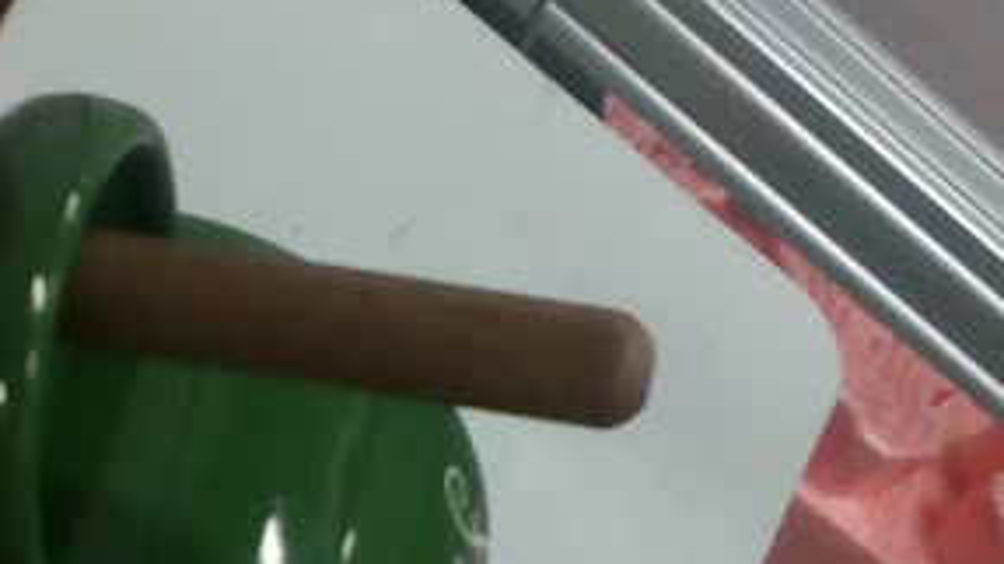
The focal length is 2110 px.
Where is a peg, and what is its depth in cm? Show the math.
Pixel: (351, 334)
Opposite edges: (78, 283), (651, 376)
Size in pixels = √((651 - 78)² + (376 - 283)²) = 580 px
True size ≈ 4.6 cm
Distance from the camera = focal length × true size / size in pixels = 2110 × 4.6 / 580 = 16.7 cm
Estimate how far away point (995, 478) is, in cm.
105.4
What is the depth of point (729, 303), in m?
0.668
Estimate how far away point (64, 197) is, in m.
0.171
